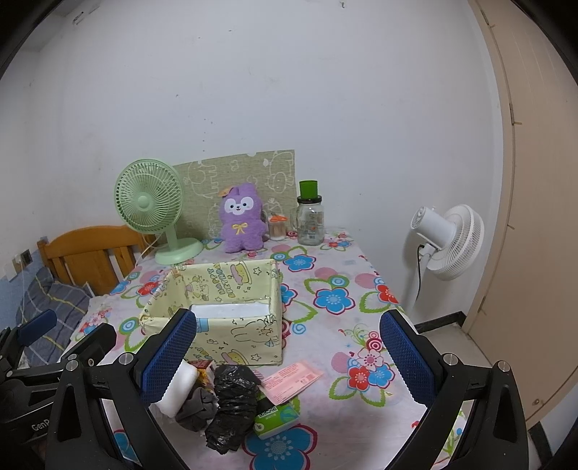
**Tell me the distance between the camera and the pink slip. (Unit: cm) Just the number. Write 'None' for anything that's not in the picture.**
23.9

**Point to a crumpled black plastic bag, then give the depth in cm. Write 'None' for anything that's not in the picture.**
x=232, y=405, 18.8 centimetres

**Which is the closer of the two, point x=133, y=187 or point x=358, y=100?**
point x=133, y=187

**how far between the purple plush toy seen at x=240, y=221 and point x=147, y=259
(Unit: cm) Just the number. Write 'None' for anything that's not in the picture.**
36.8

